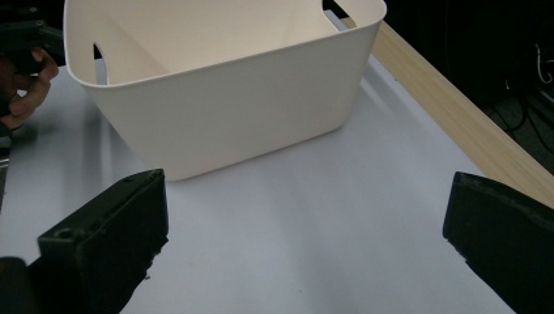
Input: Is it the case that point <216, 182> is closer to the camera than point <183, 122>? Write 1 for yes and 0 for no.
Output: 0
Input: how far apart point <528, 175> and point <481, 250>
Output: That's roughly 0.366 m.
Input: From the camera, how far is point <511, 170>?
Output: It's 0.346 m away.
